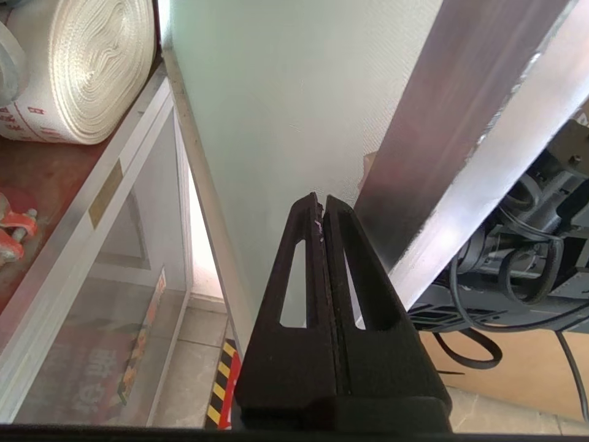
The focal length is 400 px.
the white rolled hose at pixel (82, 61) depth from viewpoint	18 inches
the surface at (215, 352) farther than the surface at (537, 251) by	43 inches
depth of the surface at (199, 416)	49 inches
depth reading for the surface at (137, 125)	22 inches
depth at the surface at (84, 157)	19 inches
